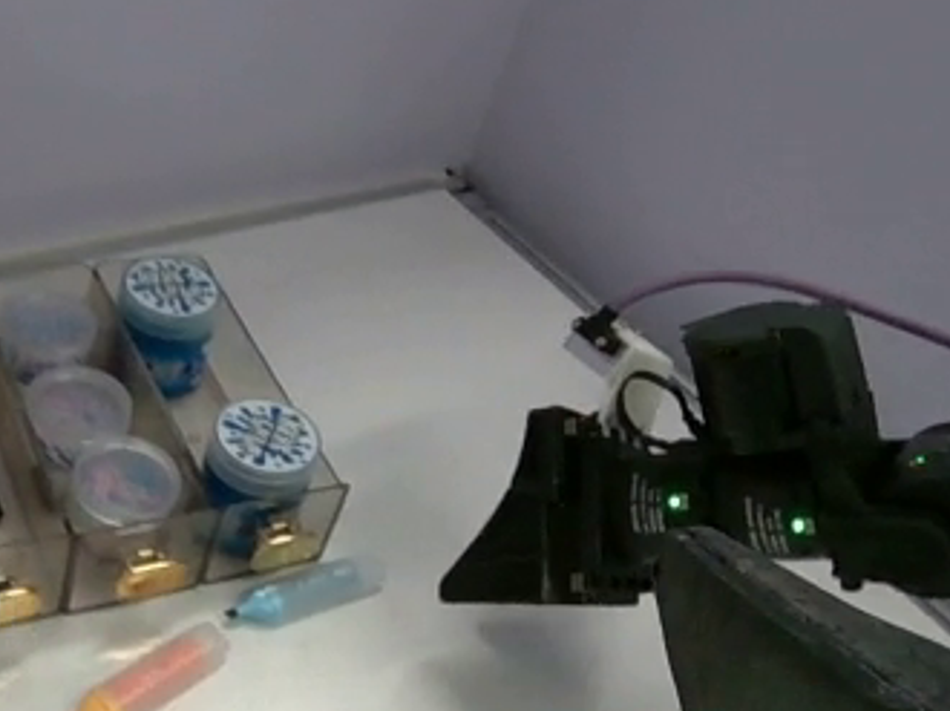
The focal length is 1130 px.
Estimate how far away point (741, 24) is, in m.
0.851
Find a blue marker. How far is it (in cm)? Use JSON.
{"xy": [335, 582], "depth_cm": 66.3}
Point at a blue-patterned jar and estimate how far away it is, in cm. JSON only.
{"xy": [168, 295], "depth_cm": 70.3}
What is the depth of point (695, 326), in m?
0.516
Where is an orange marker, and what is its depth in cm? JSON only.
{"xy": [194, 654], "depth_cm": 59.0}
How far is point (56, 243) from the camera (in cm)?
84.7
